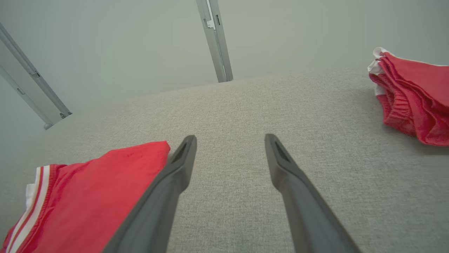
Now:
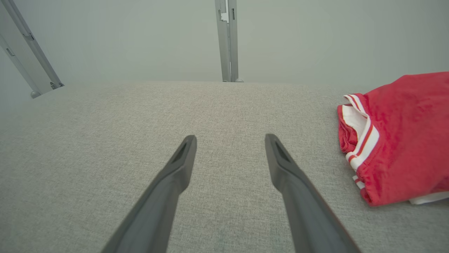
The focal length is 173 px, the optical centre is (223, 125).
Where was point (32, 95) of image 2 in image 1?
[45, 127]
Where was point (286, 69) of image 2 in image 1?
[276, 61]
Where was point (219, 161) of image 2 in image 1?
[221, 146]
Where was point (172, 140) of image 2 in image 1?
[179, 137]
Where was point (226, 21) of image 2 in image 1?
[213, 28]
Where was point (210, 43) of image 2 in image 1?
[201, 50]
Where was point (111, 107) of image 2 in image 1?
[121, 121]
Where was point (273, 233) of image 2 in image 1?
[274, 194]
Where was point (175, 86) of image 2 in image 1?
[174, 94]
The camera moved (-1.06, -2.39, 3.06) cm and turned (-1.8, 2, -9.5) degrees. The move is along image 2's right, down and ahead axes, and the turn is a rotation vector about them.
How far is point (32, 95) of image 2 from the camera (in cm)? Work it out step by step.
In image 1: (45, 127)
Lens distortion: too large to triangulate
Depth by eye ≈ 85.1 cm
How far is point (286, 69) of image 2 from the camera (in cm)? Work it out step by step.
In image 1: (276, 61)
Lens distortion: small
Corrected for the turn = (276, 61) rotated by (1.8, -2, 9.5) degrees = (280, 65)
Parallax in x = 280 − 286 = -6 px, too small to triangulate
Depth by eye ≈ 69.7 cm
